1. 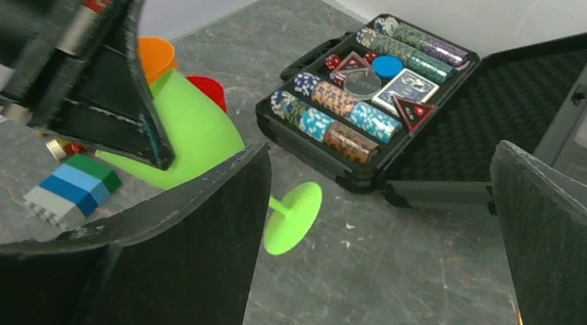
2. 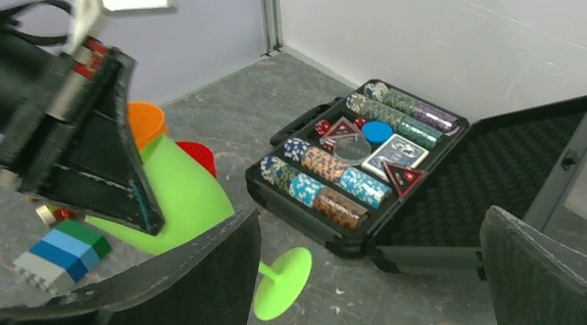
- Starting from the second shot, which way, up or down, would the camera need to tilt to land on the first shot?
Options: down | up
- down
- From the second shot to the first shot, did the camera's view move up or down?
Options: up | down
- down
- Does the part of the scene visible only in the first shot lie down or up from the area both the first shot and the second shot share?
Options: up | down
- down
